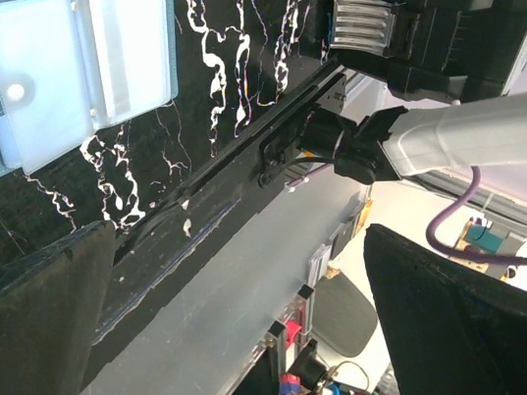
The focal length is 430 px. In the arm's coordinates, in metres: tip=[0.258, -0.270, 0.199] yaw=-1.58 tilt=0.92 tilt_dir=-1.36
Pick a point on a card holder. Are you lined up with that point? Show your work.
Card holder: at (65, 46)
Going straight down, the gripper lands at: (5, 93)
Offset right in the picture ≈ 0.045 m
Offset up in the picture ≈ 0.008 m
Picture right, in the arm's axes = (cos(yaw), sin(yaw)) = (cos(-1.58), sin(-1.58)) = (-0.009, -1.000)
Picture up, in the arm's axes = (-sin(yaw), cos(yaw)) = (1.000, -0.009)
Move = offset right × picture right + offset up × picture up = 0.045 × (-0.009, -1.000) + 0.008 × (1.000, -0.009) = (0.008, -0.045) m
Goal = tip + move = (0.258, -0.270) + (0.008, -0.045) = (0.266, -0.315) m
Distance to move = √(0.008² + (-0.045)²) = 0.046 m
Lined up (within 0.02 m)? 0.046 ≥ 0.02, so no
